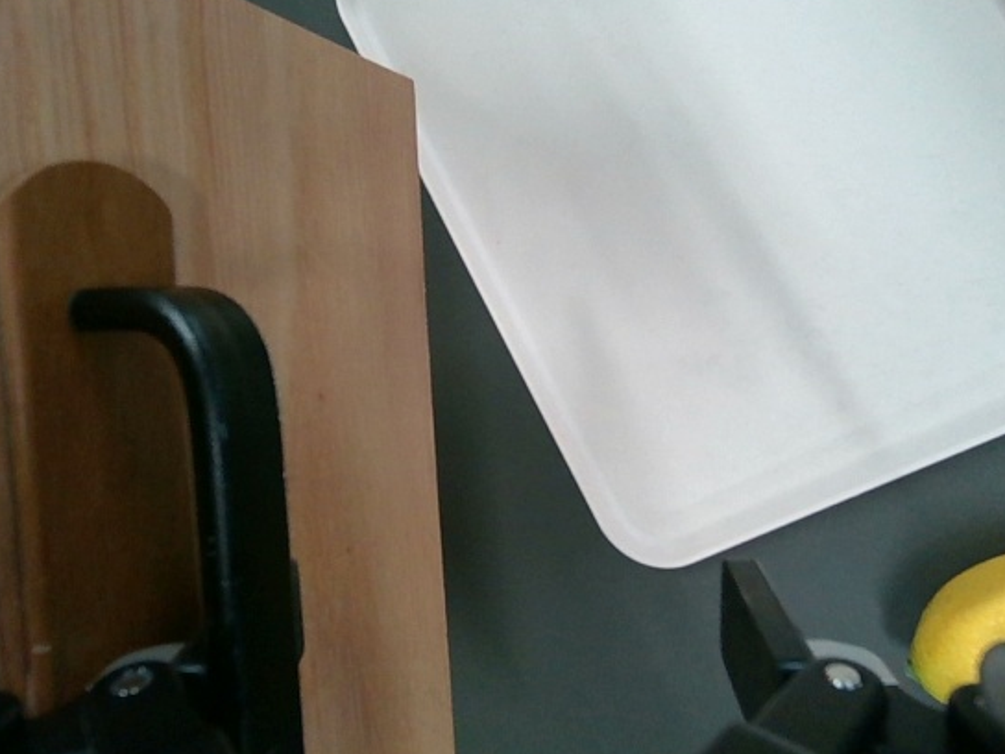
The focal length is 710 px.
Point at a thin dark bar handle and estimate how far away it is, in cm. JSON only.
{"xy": [211, 337], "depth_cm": 11.4}
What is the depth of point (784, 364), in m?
0.325
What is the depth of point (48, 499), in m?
0.121
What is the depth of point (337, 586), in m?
0.183
